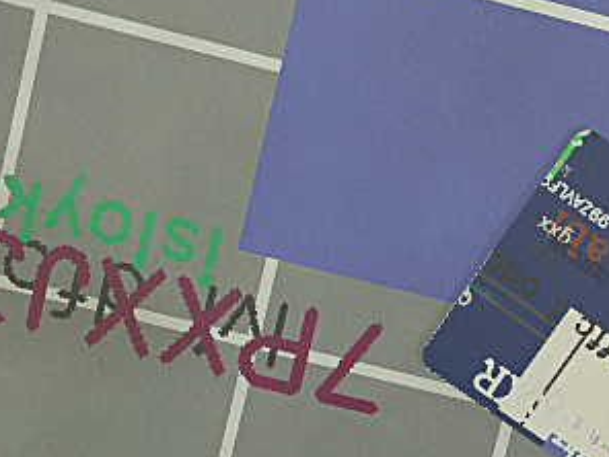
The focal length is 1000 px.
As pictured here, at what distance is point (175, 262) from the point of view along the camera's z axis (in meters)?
0.188

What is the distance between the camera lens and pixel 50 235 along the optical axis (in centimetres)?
18.9

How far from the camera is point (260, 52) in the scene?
187mm

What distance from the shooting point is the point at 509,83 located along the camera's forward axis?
0.607 feet

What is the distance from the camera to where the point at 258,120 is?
18.7 cm

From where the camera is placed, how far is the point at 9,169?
0.189 m
